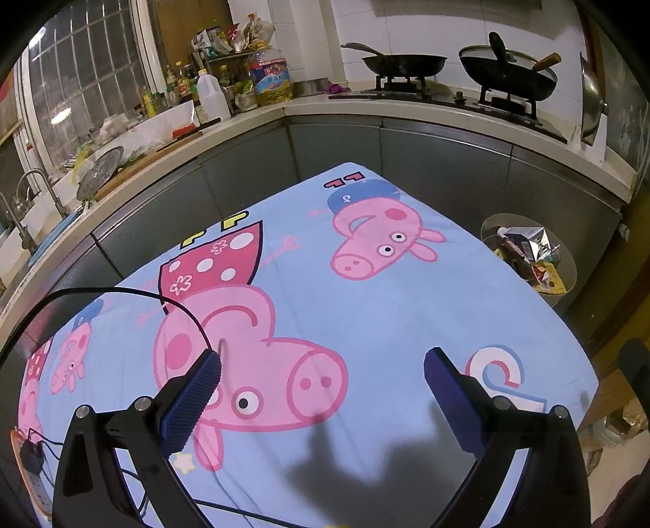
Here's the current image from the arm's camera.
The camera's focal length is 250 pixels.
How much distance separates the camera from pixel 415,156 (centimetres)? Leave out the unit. 60.8
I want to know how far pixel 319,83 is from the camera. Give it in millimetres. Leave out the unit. 907
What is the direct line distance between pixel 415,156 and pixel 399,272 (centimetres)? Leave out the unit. 49.4
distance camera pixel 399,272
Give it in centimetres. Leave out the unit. 29.2
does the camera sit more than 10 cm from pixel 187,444 Yep
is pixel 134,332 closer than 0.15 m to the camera Nope
